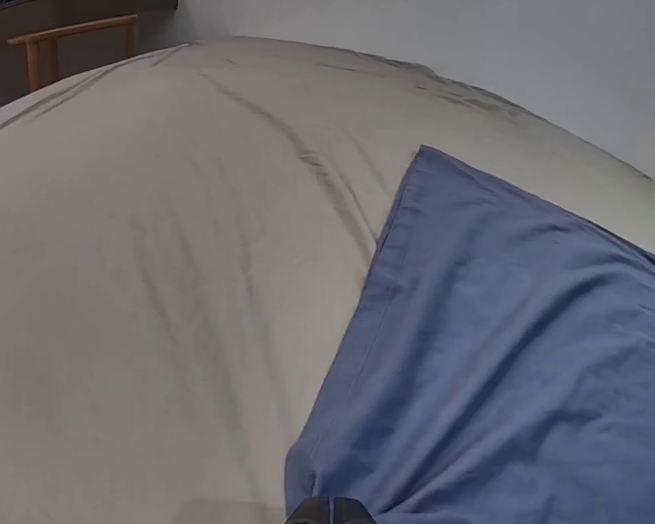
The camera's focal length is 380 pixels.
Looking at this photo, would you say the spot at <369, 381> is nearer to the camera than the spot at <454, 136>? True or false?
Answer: True.
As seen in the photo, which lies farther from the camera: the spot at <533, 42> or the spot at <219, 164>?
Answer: The spot at <533, 42>.
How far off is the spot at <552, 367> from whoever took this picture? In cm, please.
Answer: 24.5cm.
